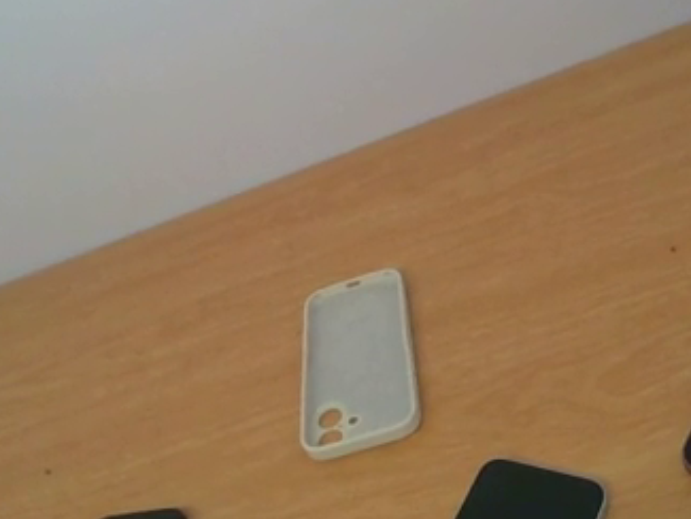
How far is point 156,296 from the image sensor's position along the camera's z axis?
0.724 metres

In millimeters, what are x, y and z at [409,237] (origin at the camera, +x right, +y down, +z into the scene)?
(49, -17, 647)

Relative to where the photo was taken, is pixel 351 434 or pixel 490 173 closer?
pixel 351 434

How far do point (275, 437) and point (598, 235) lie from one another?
25.3 centimetres

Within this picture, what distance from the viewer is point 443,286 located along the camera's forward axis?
587 millimetres

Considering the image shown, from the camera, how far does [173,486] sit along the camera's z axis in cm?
54.1

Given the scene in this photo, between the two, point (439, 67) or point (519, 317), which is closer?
point (519, 317)

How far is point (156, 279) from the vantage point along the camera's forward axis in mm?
747

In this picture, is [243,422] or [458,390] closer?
[458,390]

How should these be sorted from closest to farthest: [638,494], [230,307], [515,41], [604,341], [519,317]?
[638,494], [604,341], [519,317], [230,307], [515,41]

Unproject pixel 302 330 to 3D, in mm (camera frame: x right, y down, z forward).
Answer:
(-31, 51, 609)

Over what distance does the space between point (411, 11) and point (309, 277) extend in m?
0.251

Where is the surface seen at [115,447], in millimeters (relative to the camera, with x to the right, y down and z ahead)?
(-161, 131, 593)

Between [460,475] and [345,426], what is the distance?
86 mm

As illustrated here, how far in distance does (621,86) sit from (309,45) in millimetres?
270

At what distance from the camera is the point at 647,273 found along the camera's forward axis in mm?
520

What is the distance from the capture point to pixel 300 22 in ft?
2.353

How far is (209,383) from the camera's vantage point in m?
0.606

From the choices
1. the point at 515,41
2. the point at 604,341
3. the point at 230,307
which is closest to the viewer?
the point at 604,341

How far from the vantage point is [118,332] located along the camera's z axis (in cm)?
70.4

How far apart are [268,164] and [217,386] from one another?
27.4cm

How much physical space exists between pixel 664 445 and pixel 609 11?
1.453ft

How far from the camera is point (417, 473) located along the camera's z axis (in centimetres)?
47.4
